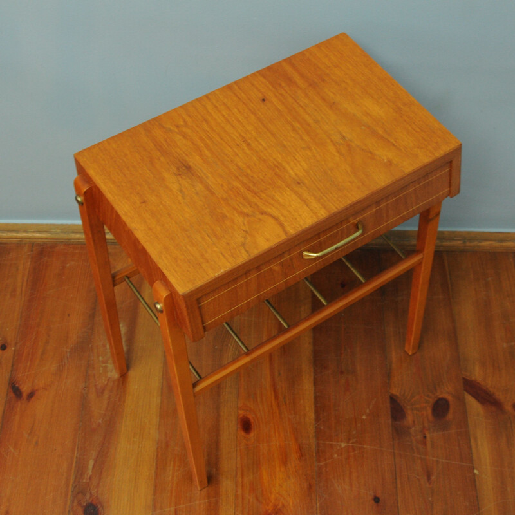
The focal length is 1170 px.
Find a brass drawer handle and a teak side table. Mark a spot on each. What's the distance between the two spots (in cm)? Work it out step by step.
Brass drawer handle: pixel (335, 246), depth ≈ 172.8 cm
Teak side table: pixel (261, 201), depth ≈ 170.9 cm
Offset in the image plane ≈ 12.7 cm
Depth offset = 172.8 - 170.9 = 1.9 cm
Distance = √(offset in the image plane² + depth offset²) = √(12.7² + 1.9²) = 12.8 cm
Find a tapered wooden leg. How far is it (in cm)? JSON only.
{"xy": [181, 381], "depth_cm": 179.6}
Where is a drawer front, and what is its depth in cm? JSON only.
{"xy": [317, 243], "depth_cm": 171.7}
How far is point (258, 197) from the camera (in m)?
1.71
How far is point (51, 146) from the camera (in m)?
2.23
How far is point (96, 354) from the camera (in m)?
2.25
